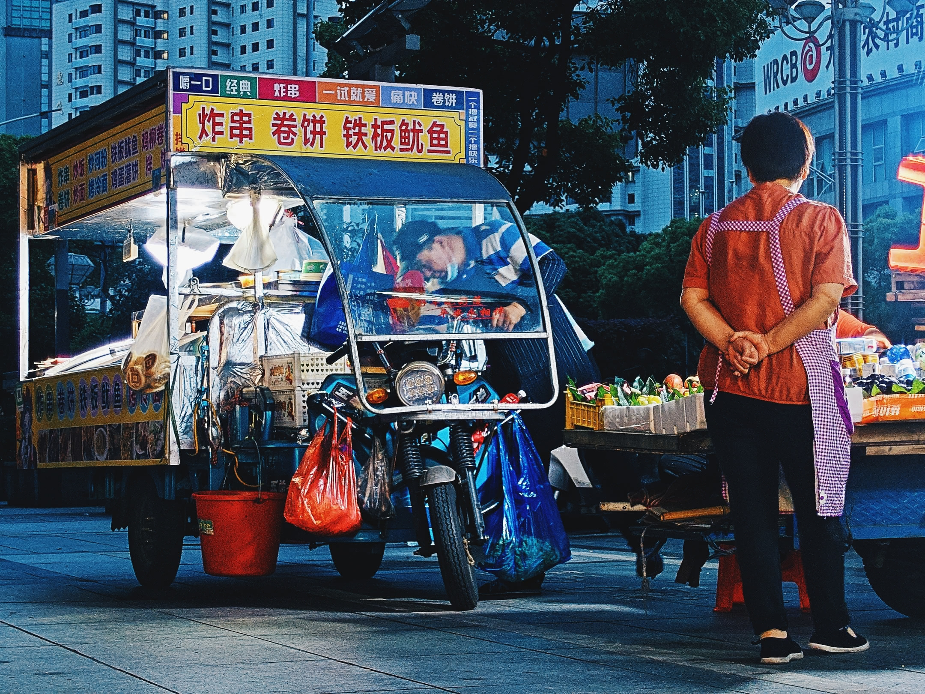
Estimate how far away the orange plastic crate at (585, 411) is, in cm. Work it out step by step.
Edge pixels: (565, 405), (606, 405)
Real size ~ 18.7 cm
Apparent size = 606 - 565 = 41 px
Focal length ~ 1470 px
Depth = focal length * real size / apparent size = 1470 * 18.7 / 41 = 670.5 cm
